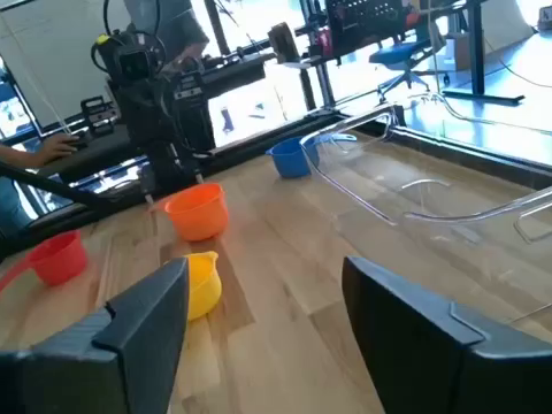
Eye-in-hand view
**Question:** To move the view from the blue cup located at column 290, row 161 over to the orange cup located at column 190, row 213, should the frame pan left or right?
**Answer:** left

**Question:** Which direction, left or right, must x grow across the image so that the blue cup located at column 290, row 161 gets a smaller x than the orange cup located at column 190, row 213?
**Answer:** left

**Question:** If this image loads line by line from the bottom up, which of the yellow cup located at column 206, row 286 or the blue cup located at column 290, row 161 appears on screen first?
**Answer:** the yellow cup

